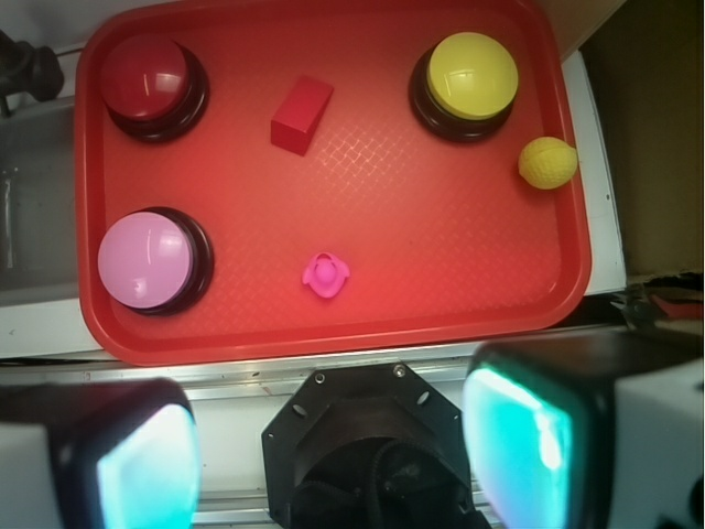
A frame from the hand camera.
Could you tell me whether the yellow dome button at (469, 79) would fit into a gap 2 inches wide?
No

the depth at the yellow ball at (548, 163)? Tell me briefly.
Somewhere near 10.1 inches.

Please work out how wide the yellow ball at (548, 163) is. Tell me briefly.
Close to 1.6 inches.

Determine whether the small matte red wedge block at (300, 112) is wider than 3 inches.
No

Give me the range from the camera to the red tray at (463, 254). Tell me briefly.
Roughly 11.3 inches from the viewpoint.

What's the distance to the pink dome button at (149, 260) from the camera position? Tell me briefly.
It's roughly 10.0 inches from the lens.

